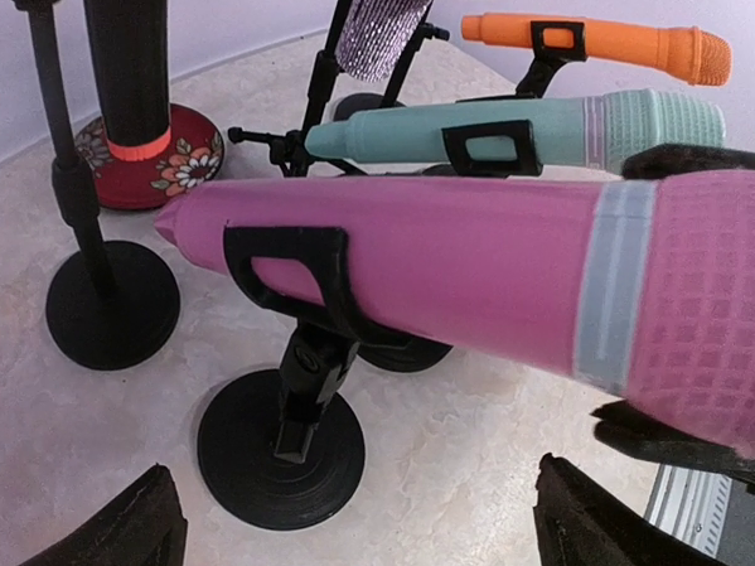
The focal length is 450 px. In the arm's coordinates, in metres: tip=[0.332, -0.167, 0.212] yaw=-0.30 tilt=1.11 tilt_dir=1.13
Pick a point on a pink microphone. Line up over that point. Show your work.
Pink microphone: pixel (616, 285)
Where the gripper would land: (280, 530)
Gap right in the image ~ 0.027 m
Gap up in the image ~ 0.019 m
Image right, in the arm's axes = (cos(yaw), sin(yaw)) = (cos(-0.30), sin(-0.30)) = (0.955, -0.296)
Image up, in the arm's axes = (-sin(yaw), cos(yaw)) = (0.296, 0.955)
Move = gap right * image right + gap up * image up = 0.027 * (0.955, -0.296) + 0.019 * (0.296, 0.955) = (0.031, 0.010) m
Target = tip + move = (0.332, -0.167) + (0.031, 0.010) = (0.363, -0.157) m
Length of the move = sqrt(0.031**2 + 0.010**2) = 0.033 m
Lined up before the move (within 0.02 m)? 0.033 >= 0.02, so no
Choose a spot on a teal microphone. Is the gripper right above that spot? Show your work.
Teal microphone: pixel (596, 131)
Where the gripper would land: (280, 530)
Gap right in the image ~ 0.107 m
Gap up in the image ~ 0.135 m
Image right, in the arm's axes = (cos(yaw), sin(yaw)) = (cos(-0.30), sin(-0.30)) = (0.955, -0.296)
Image up, in the arm's axes = (-sin(yaw), cos(yaw)) = (0.296, 0.955)
Move = gap right * image right + gap up * image up = 0.107 * (0.955, -0.296) + 0.135 * (0.296, 0.955) = (0.142, 0.097) m
Target = tip + move = (0.332, -0.167) + (0.142, 0.097) = (0.474, -0.070) m
Length of the move = sqrt(0.142**2 + 0.097**2) = 0.172 m
Lined up (within 0.02 m)? 0.172 >= 0.02, so no
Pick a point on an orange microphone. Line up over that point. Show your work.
Orange microphone: pixel (692, 54)
Where the gripper would land: (280, 530)
Gap right in the image ~ 0.244 m
Gap up in the image ~ 0.246 m
Image right, in the arm's axes = (cos(yaw), sin(yaw)) = (cos(-0.30), sin(-0.30)) = (0.955, -0.296)
Image up, in the arm's axes = (-sin(yaw), cos(yaw)) = (0.296, 0.955)
Move = gap right * image right + gap up * image up = 0.244 * (0.955, -0.296) + 0.246 * (0.296, 0.955) = (0.306, 0.163) m
Target = tip + move = (0.332, -0.167) + (0.306, 0.163) = (0.638, -0.004) m
Length of the move = sqrt(0.306**2 + 0.163**2) = 0.347 m
Lined up before the move (within 0.02 m)? 0.347 >= 0.02, so no
